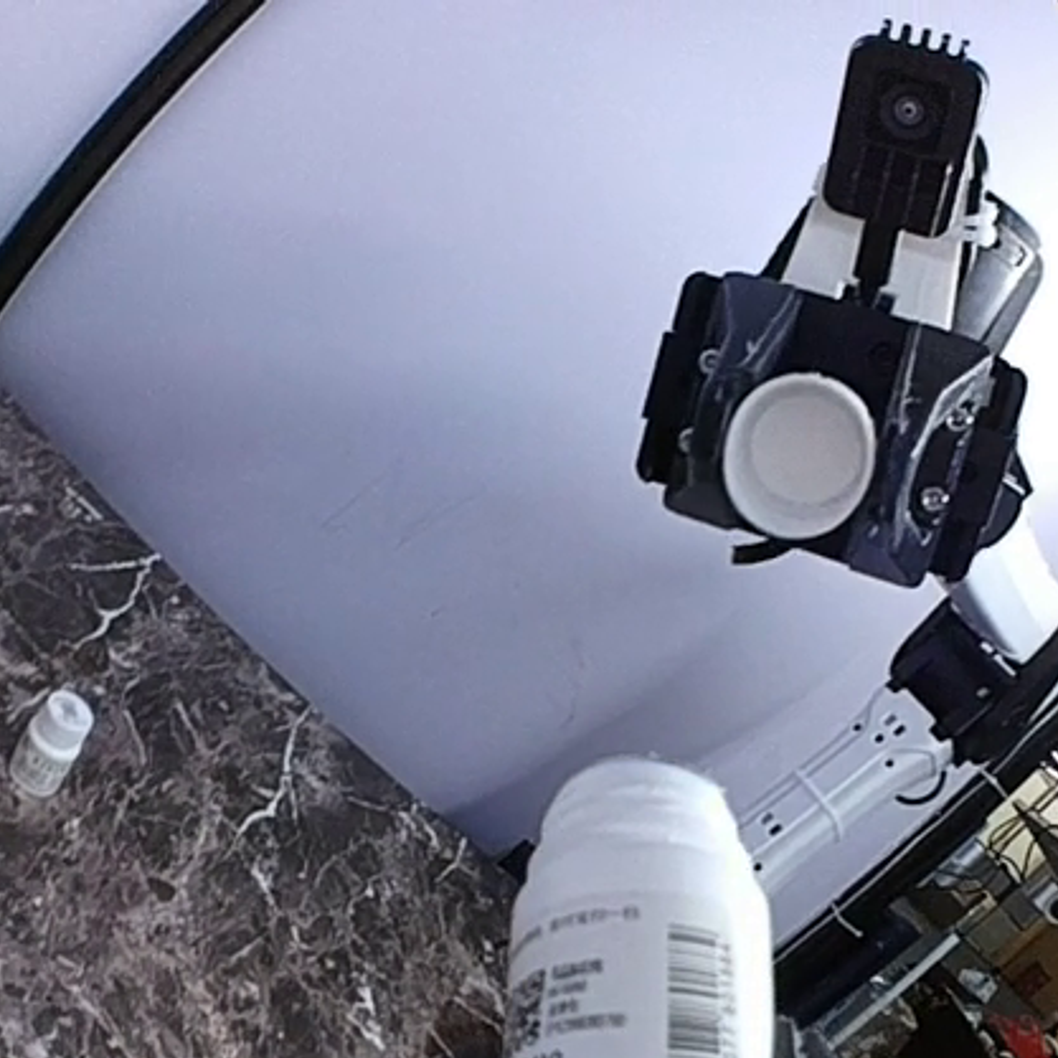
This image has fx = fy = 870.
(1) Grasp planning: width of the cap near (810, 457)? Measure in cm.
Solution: Approx. 2.9cm.
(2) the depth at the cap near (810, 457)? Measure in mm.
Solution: Approx. 158mm.
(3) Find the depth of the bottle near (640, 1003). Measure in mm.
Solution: Approx. 81mm.
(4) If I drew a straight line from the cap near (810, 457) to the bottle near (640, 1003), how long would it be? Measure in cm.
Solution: Approx. 10.7cm.
